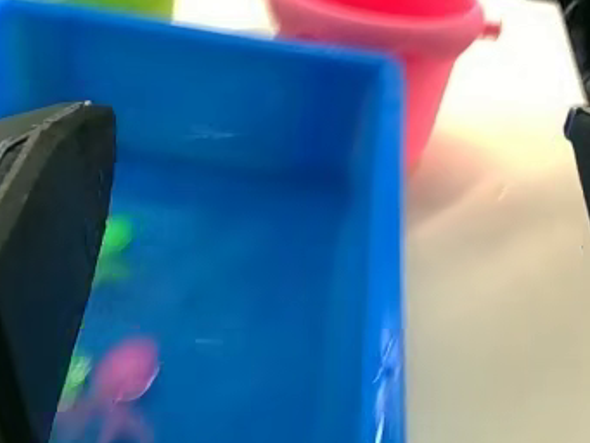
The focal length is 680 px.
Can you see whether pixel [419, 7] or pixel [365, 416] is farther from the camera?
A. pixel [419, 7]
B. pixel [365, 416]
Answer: A
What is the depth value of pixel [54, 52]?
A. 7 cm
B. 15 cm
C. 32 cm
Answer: C
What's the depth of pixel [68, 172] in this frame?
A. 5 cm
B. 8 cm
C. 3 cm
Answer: B
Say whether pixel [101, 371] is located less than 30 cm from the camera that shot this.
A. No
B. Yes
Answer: B
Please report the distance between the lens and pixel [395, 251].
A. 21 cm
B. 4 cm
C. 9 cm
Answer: A
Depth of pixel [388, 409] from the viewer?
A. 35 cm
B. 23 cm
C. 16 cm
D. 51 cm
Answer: C
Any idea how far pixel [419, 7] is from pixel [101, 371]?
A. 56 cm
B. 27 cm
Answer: B
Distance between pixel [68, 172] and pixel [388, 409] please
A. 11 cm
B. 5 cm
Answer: A
